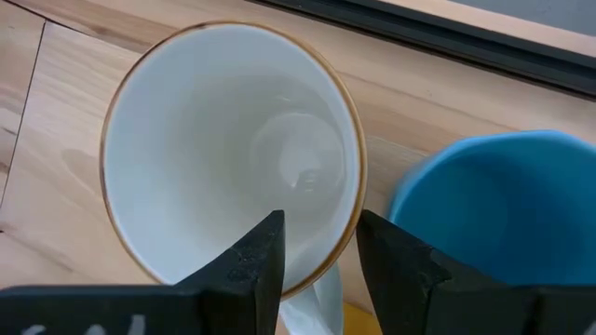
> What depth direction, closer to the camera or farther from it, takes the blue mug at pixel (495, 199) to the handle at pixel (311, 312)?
Closer.
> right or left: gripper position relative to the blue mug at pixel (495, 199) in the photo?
Left.
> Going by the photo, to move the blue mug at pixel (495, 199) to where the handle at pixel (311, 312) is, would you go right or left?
Left.
